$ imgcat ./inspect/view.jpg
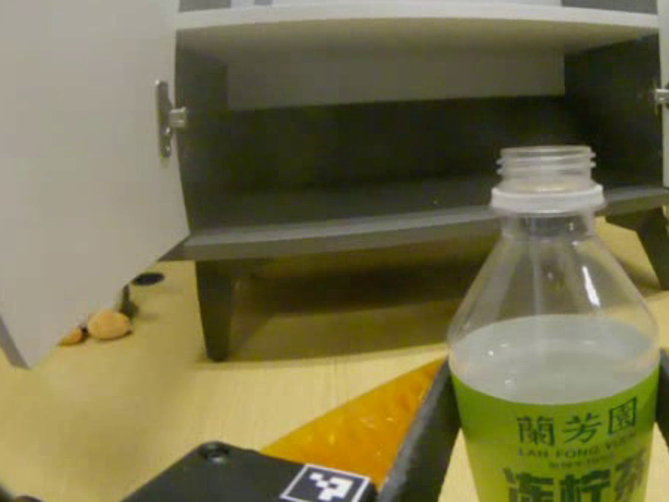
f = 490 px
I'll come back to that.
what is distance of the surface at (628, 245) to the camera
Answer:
554 millimetres
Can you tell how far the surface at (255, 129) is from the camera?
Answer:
608 millimetres
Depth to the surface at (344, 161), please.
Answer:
622 millimetres
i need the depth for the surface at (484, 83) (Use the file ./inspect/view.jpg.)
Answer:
574 millimetres
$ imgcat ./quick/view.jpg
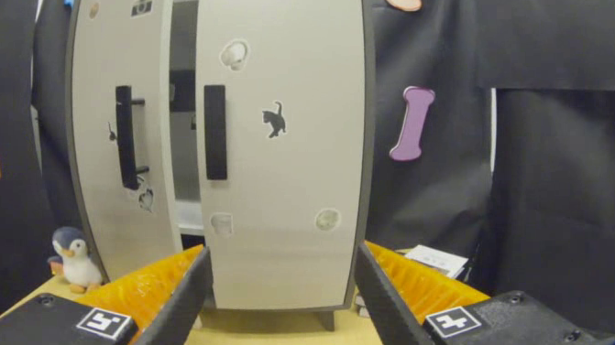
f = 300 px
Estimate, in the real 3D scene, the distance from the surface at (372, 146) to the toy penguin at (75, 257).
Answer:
716 millimetres
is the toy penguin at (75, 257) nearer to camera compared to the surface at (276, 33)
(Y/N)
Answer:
N
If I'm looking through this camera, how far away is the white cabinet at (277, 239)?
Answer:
466 millimetres
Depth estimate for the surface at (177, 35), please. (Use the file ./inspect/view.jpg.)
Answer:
353 millimetres
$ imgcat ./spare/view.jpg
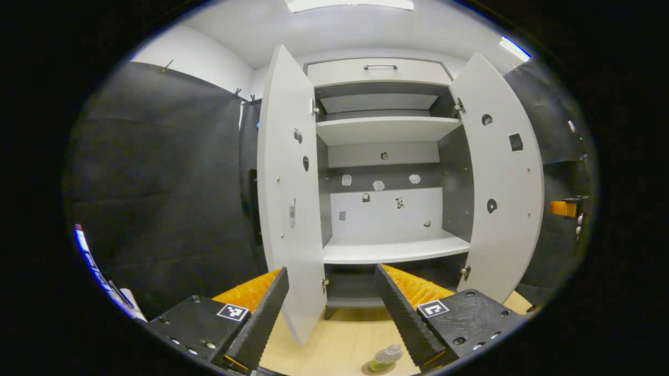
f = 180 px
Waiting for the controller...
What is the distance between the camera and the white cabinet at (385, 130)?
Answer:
517 millimetres
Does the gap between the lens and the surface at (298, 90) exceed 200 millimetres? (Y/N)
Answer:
Y
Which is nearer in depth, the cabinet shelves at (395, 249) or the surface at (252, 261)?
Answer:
the cabinet shelves at (395, 249)
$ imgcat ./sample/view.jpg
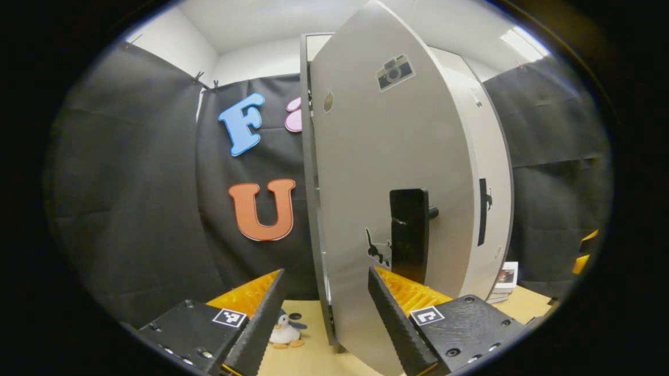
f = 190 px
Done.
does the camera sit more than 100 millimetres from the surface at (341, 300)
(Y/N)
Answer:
Y
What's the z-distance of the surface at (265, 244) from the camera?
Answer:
852 millimetres
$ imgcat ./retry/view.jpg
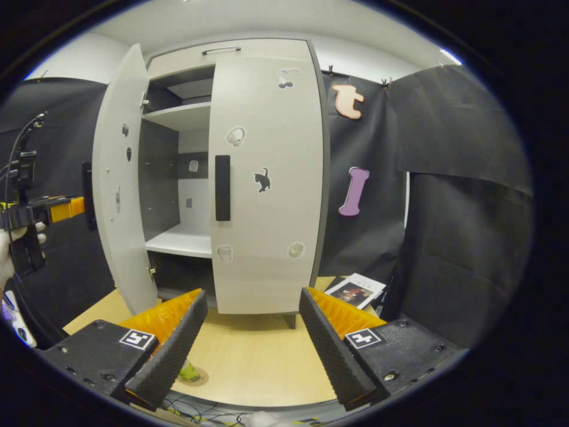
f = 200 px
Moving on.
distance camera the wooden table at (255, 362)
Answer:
368 millimetres
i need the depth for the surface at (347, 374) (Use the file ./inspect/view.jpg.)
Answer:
445 millimetres
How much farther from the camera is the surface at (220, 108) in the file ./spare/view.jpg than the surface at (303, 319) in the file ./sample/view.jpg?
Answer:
163 millimetres
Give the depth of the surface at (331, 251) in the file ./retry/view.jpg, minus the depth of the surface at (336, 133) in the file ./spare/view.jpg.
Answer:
529 millimetres
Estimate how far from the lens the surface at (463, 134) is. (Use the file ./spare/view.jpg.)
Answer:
408 millimetres
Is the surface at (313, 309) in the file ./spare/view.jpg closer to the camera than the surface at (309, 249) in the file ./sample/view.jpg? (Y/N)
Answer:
Y
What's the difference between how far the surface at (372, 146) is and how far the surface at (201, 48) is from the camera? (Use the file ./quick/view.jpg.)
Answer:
92 millimetres
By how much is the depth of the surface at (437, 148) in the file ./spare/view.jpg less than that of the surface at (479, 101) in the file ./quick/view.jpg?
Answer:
370 millimetres
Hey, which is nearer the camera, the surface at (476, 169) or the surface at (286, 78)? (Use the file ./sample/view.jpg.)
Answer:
the surface at (476, 169)
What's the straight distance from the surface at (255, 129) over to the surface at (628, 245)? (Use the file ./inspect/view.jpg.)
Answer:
531 millimetres
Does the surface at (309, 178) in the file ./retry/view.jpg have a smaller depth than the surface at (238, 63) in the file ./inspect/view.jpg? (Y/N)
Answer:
Y
